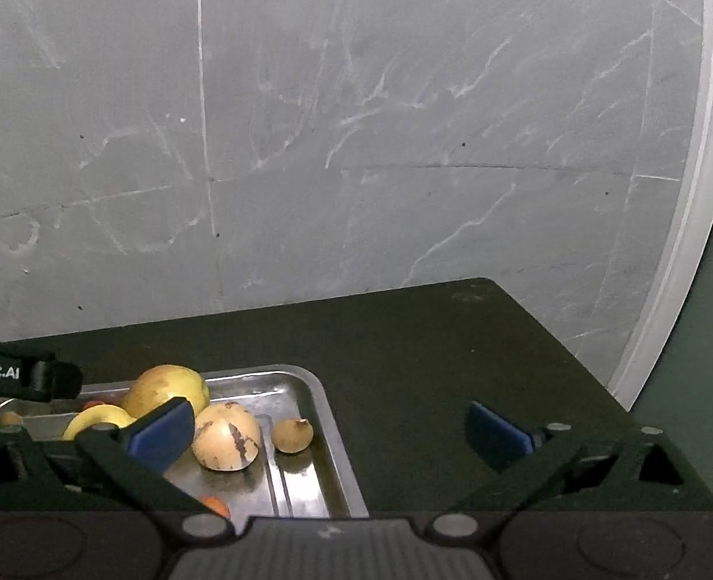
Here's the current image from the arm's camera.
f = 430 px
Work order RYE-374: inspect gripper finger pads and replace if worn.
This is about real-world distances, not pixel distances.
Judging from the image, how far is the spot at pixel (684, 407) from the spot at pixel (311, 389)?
0.767 m
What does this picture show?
A robot gripper is in front of a dark table holding a shiny metal tray of fruit-like and onion-like items, with a grey marble-patterned wall behind.
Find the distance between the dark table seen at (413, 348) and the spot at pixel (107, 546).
0.353 m
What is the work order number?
RYE-374
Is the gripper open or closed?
The gripper is open.
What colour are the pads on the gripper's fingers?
The pads are dark blue.
